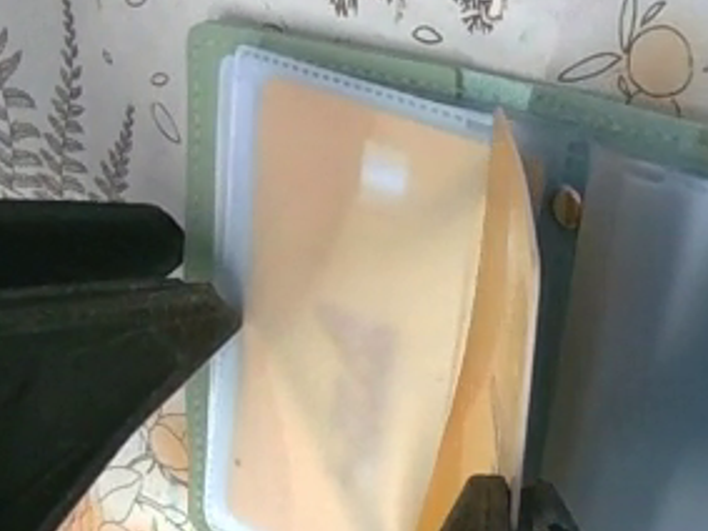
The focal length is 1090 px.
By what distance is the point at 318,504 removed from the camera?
202 mm

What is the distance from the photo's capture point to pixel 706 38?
0.470ft

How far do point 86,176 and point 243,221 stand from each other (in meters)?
0.052

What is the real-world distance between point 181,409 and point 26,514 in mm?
49

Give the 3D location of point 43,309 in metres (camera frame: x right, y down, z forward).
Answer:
(-0.048, 0.007, 0.181)

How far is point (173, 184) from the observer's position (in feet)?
0.729

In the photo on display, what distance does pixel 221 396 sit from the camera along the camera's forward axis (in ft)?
0.705

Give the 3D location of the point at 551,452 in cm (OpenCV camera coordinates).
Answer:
(3.1, 2.9, 16.7)

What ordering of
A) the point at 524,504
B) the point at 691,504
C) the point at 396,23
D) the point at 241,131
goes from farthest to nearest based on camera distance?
the point at 241,131 → the point at 396,23 → the point at 691,504 → the point at 524,504

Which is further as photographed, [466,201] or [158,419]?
[158,419]

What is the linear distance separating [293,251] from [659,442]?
0.075 m

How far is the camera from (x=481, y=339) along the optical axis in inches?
6.60

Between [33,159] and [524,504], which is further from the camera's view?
[33,159]

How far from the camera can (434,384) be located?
180 millimetres

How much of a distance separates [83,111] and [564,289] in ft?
0.393

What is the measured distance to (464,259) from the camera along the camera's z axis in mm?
172

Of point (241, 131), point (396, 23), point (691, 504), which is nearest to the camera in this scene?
point (691, 504)

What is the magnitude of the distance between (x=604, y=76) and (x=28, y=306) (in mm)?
96

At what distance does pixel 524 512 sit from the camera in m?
0.124

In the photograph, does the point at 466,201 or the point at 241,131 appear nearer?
the point at 466,201

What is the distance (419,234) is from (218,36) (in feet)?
0.187

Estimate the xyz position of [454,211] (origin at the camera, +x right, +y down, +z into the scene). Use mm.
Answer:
(16, -8, 172)

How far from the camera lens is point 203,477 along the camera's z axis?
226 millimetres
